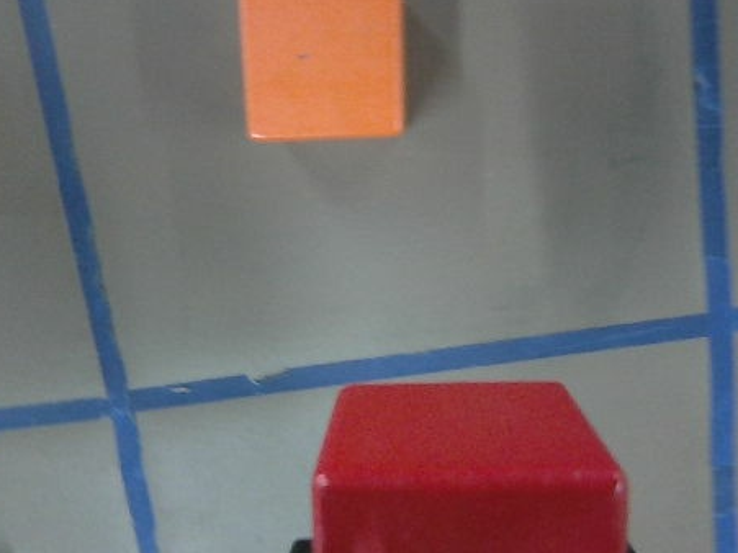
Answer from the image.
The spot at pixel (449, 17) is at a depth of 280 mm.
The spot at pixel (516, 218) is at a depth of 293 mm.
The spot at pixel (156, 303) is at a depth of 309 mm.
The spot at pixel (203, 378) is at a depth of 315 mm.
